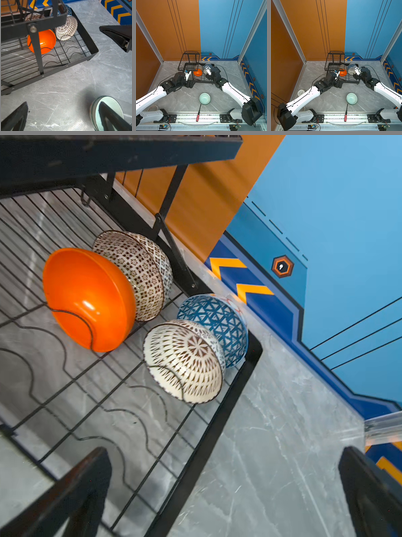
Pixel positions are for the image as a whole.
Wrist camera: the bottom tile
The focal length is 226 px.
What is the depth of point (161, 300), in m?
0.291
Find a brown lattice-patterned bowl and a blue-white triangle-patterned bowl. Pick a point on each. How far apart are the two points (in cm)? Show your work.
Brown lattice-patterned bowl: pixel (138, 274), depth ≈ 26.6 cm
Blue-white triangle-patterned bowl: pixel (214, 319), depth ≈ 30.1 cm
Gap in the image plane ≈ 10.0 cm
Depth gap = 30.1 - 26.6 = 3.5 cm
Total distance = √(gap in the image plane² + depth gap²) = √(10.0² + 3.5²) = 10.6 cm
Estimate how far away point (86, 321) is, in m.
0.283
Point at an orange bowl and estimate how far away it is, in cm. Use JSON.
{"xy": [85, 295], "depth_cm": 27.6}
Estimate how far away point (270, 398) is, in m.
0.430
